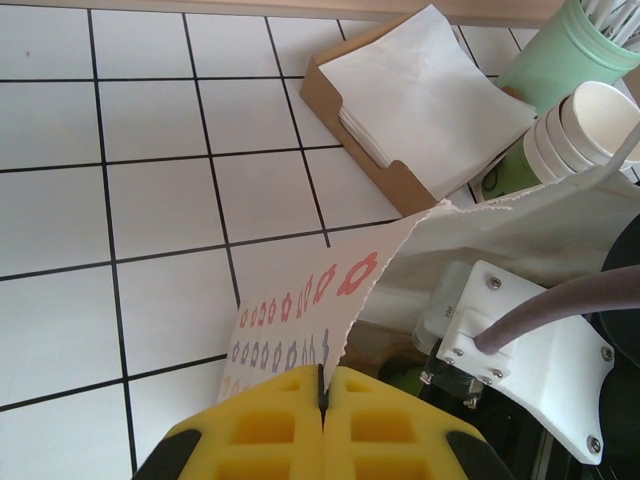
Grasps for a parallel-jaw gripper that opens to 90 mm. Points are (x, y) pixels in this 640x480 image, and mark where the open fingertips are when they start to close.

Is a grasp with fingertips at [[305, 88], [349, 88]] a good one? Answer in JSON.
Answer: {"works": true}

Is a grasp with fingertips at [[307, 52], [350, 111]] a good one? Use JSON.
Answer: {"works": true}

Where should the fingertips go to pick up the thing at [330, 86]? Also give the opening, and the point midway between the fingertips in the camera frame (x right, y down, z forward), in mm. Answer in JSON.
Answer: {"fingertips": [[308, 80], [333, 79]], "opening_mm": 28, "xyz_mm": [3, -173, 421]}

